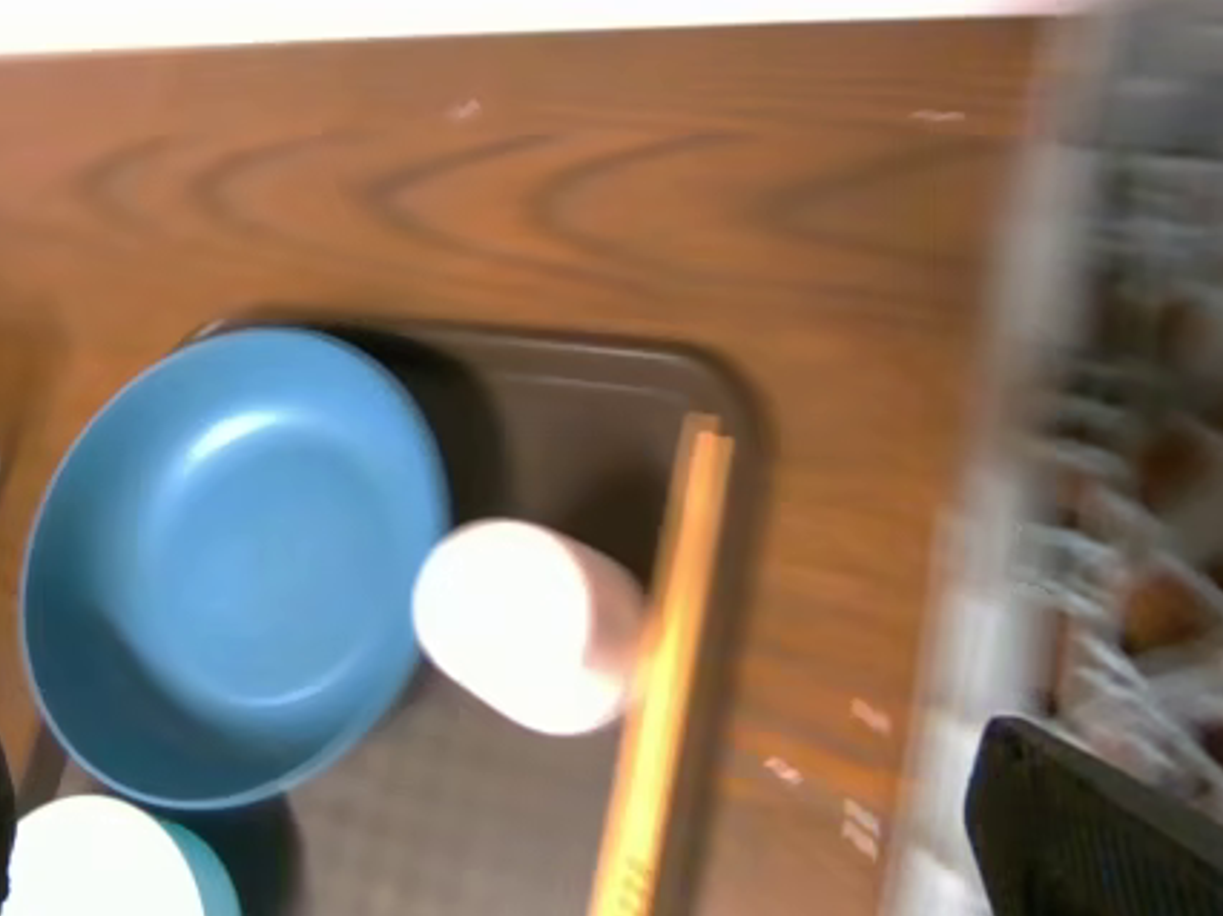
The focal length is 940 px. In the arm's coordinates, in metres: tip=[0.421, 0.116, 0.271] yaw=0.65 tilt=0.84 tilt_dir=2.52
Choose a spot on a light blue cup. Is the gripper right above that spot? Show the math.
Light blue cup: at (119, 914)
Going straight down, the gripper lands at: (733, 815)
Gap right in the image ~ -0.254 m
Gap up in the image ~ -0.042 m
Image right, in the arm's axes = (cos(yaw), sin(yaw)) = (cos(0.65), sin(0.65)) = (0.796, 0.605)
Image up, in the arm's axes = (-sin(yaw), cos(yaw)) = (-0.605, 0.796)
Move = gap right * image right + gap up * image up = -0.254 * (0.796, 0.605) + (-0.042) * (-0.605, 0.796) = (-0.177, -0.187) m
Goal = tip + move = (0.421, 0.116) + (-0.177, -0.187) = (0.244, -0.071) m
Length of the move = sqrt((-0.177)**2 + (-0.187)**2) = 0.257 m
Lined up (within 0.02 m)? 0.257 >= 0.02, so no
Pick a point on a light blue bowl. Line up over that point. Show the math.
Light blue bowl: at (239, 524)
Going straight down, the gripper lands at: (733, 815)
Gap right in the image ~ -0.217 m
Gap up in the image ~ 0.129 m
Image right, in the arm's axes = (cos(yaw), sin(yaw)) = (cos(0.65), sin(0.65)) = (0.796, 0.605)
Image up, in the arm's axes = (-sin(yaw), cos(yaw)) = (-0.605, 0.796)
Move = gap right * image right + gap up * image up = -0.217 * (0.796, 0.605) + 0.129 * (-0.605, 0.796) = (-0.251, -0.029) m
Goal = tip + move = (0.421, 0.116) + (-0.251, -0.029) = (0.170, 0.087) m
Length of the move = sqrt((-0.251)**2 + (-0.029)**2) = 0.253 m
Lined up before the move (within 0.02 m)? 0.253 >= 0.02, so no
